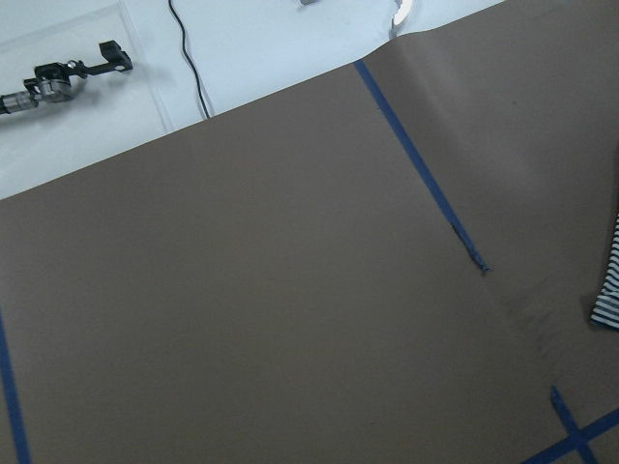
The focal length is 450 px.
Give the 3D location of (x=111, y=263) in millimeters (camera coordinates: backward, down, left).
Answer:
(-404, 26, 178)

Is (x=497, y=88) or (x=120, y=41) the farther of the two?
(x=120, y=41)

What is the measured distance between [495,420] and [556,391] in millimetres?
58

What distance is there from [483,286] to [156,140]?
33.7 centimetres

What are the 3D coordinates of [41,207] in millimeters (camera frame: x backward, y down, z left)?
(-422, -26, 253)

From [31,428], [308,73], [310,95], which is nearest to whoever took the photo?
[31,428]

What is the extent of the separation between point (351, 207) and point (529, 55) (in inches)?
10.21

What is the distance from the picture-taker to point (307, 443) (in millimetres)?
355

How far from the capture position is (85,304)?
0.393 m

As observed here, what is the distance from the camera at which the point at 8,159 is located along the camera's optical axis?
0.546 meters

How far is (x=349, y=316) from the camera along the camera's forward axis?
1.273ft

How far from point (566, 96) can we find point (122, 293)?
47.3cm

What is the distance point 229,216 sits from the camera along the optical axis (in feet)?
1.373

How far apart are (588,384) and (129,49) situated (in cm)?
64.3

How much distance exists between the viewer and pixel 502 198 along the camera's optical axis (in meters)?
0.422

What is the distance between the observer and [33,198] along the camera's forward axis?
42.6cm

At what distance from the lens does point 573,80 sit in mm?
464

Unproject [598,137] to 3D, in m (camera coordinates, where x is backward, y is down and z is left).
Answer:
(-0.442, -0.096, -0.284)

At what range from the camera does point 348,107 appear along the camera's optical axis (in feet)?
1.492

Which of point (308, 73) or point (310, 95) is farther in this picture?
point (308, 73)

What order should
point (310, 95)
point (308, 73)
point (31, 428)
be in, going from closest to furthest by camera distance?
point (31, 428), point (310, 95), point (308, 73)

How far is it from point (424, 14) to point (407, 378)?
500mm

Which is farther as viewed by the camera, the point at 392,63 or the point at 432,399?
the point at 392,63
